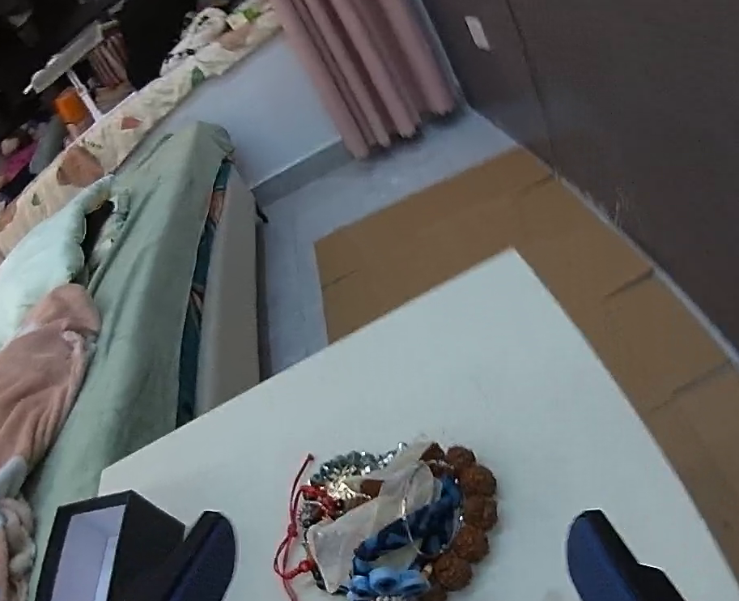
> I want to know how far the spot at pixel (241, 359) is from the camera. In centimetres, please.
94.5 centimetres.
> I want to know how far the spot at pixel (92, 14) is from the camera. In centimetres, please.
198.8 centimetres.
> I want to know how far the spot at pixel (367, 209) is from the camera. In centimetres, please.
150.4 centimetres.
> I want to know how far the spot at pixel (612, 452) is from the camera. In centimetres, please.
23.3 centimetres.
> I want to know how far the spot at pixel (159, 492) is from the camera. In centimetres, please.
37.6 centimetres.
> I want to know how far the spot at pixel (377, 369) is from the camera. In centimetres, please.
36.1 centimetres.
